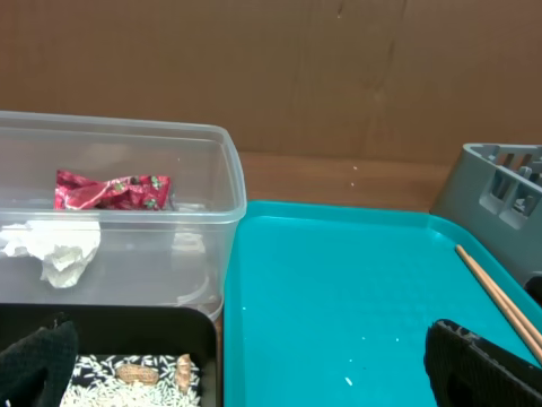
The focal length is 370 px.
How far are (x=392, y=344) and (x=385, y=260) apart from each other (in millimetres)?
117

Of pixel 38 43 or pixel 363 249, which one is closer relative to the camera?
pixel 363 249

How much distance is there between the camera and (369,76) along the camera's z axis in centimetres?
58.7

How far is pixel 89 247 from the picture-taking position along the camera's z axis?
0.243m

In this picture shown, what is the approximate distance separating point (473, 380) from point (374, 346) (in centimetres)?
24.5

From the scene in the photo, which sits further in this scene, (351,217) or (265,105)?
(265,105)

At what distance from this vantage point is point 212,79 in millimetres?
551

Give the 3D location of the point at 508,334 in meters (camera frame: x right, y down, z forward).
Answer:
(0.218, 0.120, 0.345)

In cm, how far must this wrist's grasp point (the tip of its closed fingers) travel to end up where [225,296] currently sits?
21.9

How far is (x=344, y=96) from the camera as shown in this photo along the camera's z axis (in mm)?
598

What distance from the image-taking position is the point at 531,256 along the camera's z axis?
40.1cm

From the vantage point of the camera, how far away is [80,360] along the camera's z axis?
247 mm

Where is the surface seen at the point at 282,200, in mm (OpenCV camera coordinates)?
(15, -4, 497)

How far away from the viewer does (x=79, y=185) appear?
0.372 metres

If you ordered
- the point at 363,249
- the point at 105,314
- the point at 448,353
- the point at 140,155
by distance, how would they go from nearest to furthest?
1. the point at 448,353
2. the point at 105,314
3. the point at 140,155
4. the point at 363,249

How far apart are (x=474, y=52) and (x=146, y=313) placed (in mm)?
622

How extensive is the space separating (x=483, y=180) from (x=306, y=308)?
0.285m

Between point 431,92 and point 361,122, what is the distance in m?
0.123

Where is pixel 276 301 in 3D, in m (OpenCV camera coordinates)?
(0.004, 0.088, 0.331)

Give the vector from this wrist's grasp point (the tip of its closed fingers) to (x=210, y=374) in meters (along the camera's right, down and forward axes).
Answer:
(-0.033, 0.077, 0.140)

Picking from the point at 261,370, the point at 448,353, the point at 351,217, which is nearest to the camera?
the point at 448,353

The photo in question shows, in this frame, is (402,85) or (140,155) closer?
(140,155)

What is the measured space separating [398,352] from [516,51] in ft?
1.819

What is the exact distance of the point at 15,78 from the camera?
1.661 ft

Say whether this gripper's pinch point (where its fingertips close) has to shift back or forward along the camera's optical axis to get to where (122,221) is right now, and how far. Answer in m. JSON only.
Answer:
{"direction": "forward", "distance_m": 0.138}

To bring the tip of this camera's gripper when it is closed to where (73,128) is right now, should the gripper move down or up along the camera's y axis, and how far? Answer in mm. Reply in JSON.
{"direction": "up", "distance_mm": 113}

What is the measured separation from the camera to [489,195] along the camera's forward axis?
45.1 cm
